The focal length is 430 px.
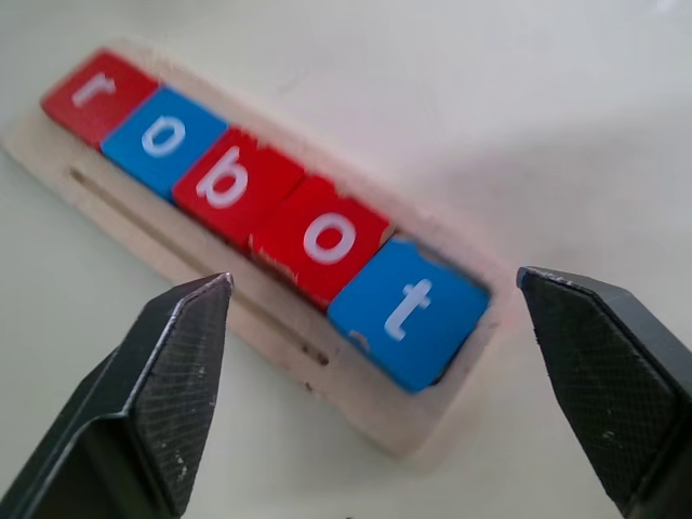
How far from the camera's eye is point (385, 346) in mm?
108

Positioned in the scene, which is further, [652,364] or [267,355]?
[267,355]

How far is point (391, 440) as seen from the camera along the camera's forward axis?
0.108m

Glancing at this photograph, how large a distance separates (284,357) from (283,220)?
0.130ft

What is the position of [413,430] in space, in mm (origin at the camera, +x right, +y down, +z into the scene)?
(19, 44, 109)

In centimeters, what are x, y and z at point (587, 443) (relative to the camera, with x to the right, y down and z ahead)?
(4.4, 3.3, 7.5)

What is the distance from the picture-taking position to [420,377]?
0.104 m

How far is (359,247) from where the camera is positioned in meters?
0.121

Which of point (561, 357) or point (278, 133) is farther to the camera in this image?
point (278, 133)

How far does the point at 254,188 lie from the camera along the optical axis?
0.131 metres

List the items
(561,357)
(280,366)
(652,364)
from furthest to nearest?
1. (280,366)
2. (561,357)
3. (652,364)

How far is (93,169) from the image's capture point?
0.150 meters

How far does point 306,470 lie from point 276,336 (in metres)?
0.036

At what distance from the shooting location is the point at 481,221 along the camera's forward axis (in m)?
0.132

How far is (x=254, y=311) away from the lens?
12.4 centimetres

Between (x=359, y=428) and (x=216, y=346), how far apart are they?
0.152 feet

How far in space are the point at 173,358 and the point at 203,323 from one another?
0.045ft

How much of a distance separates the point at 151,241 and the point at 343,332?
0.231ft

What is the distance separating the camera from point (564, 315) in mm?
81

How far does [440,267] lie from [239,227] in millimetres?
59

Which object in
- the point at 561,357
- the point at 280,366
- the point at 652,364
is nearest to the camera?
the point at 652,364

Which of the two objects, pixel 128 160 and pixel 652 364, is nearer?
pixel 652 364

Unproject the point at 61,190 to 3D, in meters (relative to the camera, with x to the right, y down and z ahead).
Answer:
(-0.098, -0.024, 0.148)
